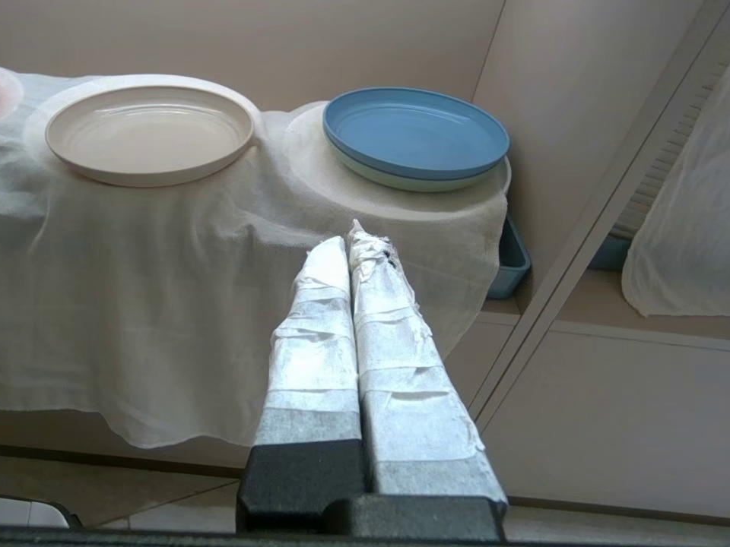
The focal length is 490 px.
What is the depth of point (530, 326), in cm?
47.9
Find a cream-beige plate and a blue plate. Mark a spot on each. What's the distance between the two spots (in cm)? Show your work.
Cream-beige plate: at (144, 137), depth ≈ 49.5 cm
Blue plate: at (412, 131), depth ≈ 54.6 cm
Gap across the image ≈ 28.1 cm
Depth gap = 54.6 - 49.5 = 5.1 cm
Total distance = sqrt(gap across the image^2 + depth gap^2) = sqrt(28.1^2 + 5.1^2) = 28.6 cm
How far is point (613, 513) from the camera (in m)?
0.740
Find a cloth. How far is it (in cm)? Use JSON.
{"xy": [43, 289], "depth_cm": 45.7}
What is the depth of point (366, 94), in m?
0.577
